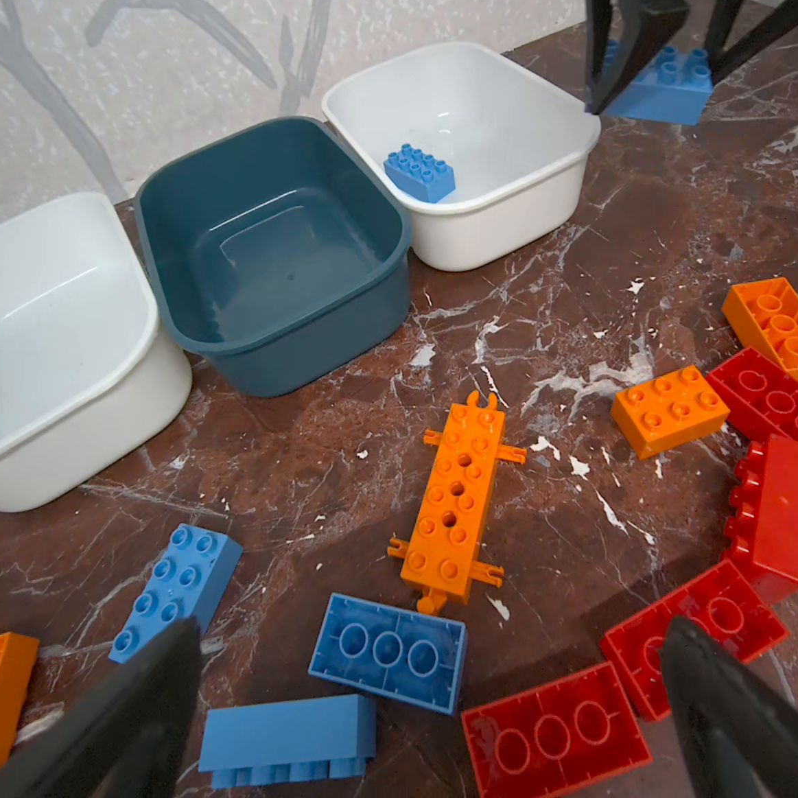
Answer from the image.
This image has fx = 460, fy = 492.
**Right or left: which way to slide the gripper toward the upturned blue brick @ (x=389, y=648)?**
left

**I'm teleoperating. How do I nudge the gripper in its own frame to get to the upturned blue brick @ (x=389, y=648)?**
0.6 inches left; 4.1 inches down; 2.9 inches forward

